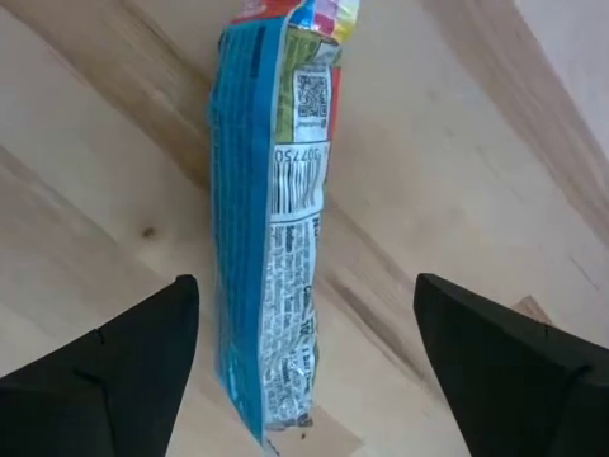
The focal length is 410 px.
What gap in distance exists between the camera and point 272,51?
3.37 inches

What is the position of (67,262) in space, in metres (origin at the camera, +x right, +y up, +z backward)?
(-0.075, -0.011, -0.126)

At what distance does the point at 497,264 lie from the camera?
5.67 inches

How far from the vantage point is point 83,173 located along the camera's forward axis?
11.6 cm

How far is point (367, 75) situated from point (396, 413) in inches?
4.95

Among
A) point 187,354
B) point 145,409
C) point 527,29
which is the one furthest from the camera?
point 527,29

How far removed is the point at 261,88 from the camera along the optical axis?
0.088 meters

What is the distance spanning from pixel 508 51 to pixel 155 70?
97 millimetres

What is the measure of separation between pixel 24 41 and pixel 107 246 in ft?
0.198

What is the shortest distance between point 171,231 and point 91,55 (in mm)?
54

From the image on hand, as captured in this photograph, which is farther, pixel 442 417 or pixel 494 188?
pixel 442 417

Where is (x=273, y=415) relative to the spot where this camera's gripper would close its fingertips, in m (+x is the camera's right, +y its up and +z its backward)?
(-0.013, -0.038, -0.013)

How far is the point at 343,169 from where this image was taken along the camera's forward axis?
126 mm

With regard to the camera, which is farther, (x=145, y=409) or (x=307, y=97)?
(x=307, y=97)

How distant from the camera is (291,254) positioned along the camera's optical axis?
0.107 meters

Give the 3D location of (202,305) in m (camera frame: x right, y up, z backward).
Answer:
(-0.035, -0.026, -0.138)

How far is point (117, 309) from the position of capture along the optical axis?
0.441 ft

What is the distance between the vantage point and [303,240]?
109 millimetres

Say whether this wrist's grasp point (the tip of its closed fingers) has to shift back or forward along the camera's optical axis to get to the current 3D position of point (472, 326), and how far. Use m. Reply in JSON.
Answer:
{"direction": "back", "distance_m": 0.025}

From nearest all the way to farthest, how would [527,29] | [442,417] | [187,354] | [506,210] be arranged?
[187,354] → [527,29] → [506,210] → [442,417]

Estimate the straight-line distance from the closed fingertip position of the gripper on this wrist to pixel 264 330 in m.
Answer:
0.017

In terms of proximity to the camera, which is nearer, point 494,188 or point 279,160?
point 279,160

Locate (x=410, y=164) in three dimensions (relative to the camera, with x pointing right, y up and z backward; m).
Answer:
(0.032, 0.019, -0.127)

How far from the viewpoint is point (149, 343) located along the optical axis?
71 millimetres

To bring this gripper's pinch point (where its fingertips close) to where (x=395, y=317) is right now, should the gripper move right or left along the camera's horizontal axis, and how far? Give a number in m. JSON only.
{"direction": "right", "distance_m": 0.028}

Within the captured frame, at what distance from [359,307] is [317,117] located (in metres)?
0.073

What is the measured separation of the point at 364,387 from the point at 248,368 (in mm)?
62
